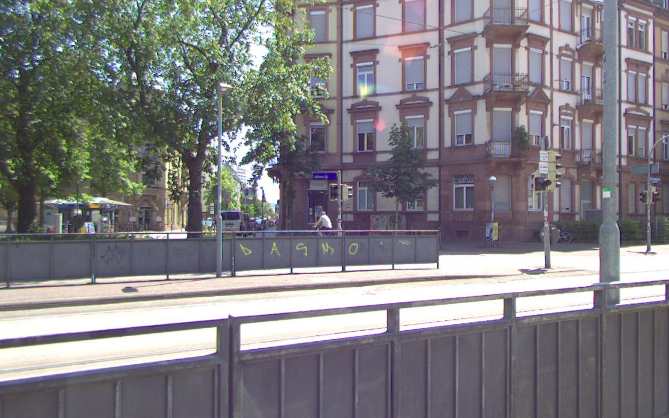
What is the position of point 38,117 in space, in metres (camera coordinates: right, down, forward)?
(-10.38, -3.09, 18.52)

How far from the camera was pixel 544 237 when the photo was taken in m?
15.1

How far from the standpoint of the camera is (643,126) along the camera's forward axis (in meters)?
35.7

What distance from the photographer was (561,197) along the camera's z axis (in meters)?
32.2

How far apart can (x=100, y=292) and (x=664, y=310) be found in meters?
9.12

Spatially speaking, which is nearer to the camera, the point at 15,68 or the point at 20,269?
the point at 20,269

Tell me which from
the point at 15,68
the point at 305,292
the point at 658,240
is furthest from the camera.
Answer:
the point at 658,240

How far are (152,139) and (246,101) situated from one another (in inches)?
177

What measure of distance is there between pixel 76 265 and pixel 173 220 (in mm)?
65335

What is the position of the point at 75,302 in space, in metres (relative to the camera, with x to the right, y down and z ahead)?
(-4.21, 1.46, 8.60)

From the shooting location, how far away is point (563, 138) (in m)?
32.8

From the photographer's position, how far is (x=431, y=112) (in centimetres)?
3195

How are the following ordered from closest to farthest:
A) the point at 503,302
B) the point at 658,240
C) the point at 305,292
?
the point at 503,302, the point at 305,292, the point at 658,240

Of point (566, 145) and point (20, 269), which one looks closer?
point (20, 269)

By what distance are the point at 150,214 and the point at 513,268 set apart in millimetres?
59490

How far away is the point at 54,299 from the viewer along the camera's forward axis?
851cm

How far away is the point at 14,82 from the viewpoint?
20.8 meters

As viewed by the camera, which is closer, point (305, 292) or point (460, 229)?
point (305, 292)

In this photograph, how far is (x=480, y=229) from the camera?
1170 inches

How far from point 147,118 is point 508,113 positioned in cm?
2044

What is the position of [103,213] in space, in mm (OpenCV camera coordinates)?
(-19814, 435, 45212)

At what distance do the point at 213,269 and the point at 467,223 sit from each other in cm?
2156

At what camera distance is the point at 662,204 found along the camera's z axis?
37.4 m
